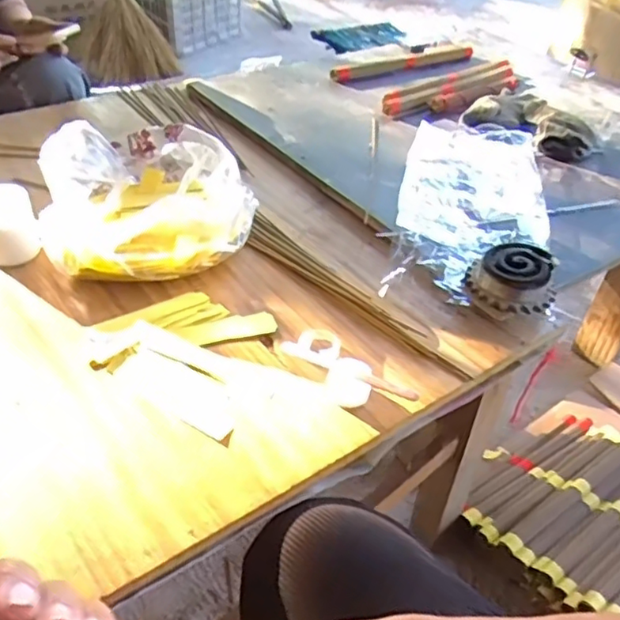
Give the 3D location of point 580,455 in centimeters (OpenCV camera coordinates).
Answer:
(40.9, 22.0, 92.1)

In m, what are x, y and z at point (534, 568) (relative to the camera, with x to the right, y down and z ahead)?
(0.279, 0.322, 0.759)

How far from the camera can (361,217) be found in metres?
0.722

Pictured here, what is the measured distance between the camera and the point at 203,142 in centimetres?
69.9

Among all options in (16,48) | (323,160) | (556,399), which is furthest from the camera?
(556,399)

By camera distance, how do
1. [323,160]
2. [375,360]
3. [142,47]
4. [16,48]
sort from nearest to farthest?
[375,360]
[323,160]
[16,48]
[142,47]

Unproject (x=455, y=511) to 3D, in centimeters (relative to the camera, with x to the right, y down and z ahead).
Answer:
(20.3, 28.2, 85.2)

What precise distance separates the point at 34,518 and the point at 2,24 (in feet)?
3.787

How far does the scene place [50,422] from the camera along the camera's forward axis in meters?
0.488

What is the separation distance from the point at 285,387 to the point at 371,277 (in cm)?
18.6

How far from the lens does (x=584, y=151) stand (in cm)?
85.0

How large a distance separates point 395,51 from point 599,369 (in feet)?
2.359

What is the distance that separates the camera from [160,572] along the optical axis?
1.318 ft

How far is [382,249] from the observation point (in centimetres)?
69.4

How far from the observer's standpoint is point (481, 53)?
120.8 cm

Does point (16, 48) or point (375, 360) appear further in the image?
point (16, 48)

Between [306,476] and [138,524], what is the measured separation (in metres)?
0.126

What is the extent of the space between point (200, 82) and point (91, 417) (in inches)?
27.21

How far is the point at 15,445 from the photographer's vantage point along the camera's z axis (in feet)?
1.533

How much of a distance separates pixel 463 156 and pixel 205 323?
0.436 m

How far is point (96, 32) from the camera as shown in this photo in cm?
212.9

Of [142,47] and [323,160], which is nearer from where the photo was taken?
[323,160]

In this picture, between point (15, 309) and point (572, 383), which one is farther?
point (572, 383)
